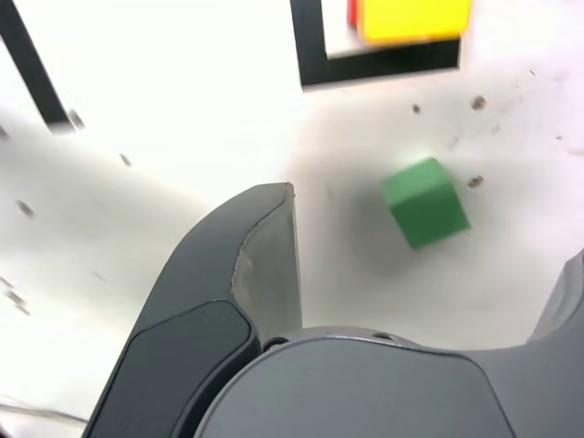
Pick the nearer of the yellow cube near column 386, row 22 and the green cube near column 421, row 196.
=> The yellow cube
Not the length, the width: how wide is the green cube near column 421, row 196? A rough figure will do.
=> 4cm
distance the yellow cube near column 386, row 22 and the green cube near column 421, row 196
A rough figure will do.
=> 11cm
